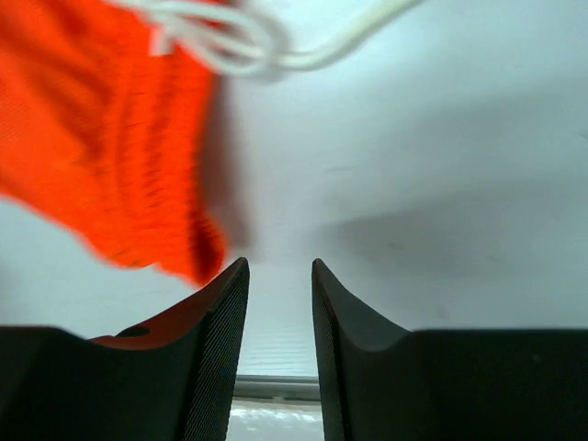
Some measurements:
Operator: Tell which is farther away: the surface at <143, 276> or the surface at <69, 293>. Tell me briefly.
Robot: That's the surface at <69, 293>.
Operator: Along the viewing direction, how far away is the surface at <337, 253>? Tell me briefly.
Robot: Roughly 21.1 cm from the viewpoint.
Operator: Estimate how far from the lens the surface at <464, 29> is. Tell me briefly.
Robot: Roughly 14.1 cm from the viewpoint.
Operator: How far back from the lens is the surface at <480, 185>? Tell me briefly.
Robot: That's 16.8 cm.
Operator: What's the distance from my viewpoint to the surface at <268, 225>? Tell me briefly.
Robot: Depth: 21.7 cm.
